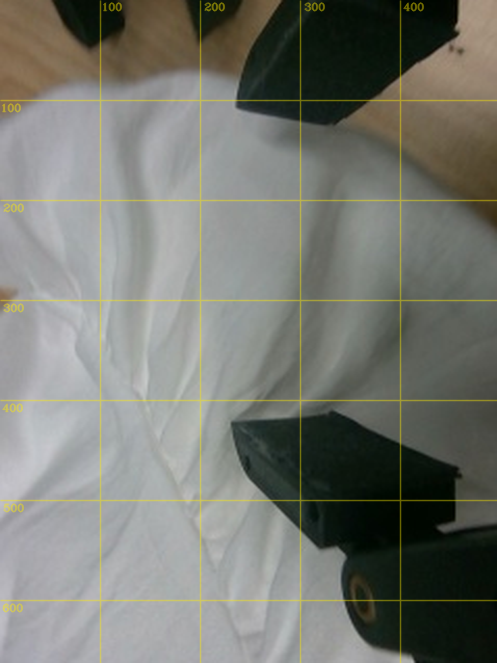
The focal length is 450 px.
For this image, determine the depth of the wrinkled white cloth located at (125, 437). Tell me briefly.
About 21.1 centimetres.
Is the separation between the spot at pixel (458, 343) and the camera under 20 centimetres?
yes
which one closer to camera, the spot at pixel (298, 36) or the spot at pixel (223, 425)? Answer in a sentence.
That would be the spot at pixel (298, 36).
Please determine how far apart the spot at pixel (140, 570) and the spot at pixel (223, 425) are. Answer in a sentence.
That's roughly 9.6 centimetres.
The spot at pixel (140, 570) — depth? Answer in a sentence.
The spot at pixel (140, 570) sits about 21.7 centimetres away.
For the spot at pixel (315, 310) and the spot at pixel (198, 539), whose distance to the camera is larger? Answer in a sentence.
I'd go with the spot at pixel (198, 539).
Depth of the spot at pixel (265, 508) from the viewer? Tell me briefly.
About 17.6 centimetres from the camera.
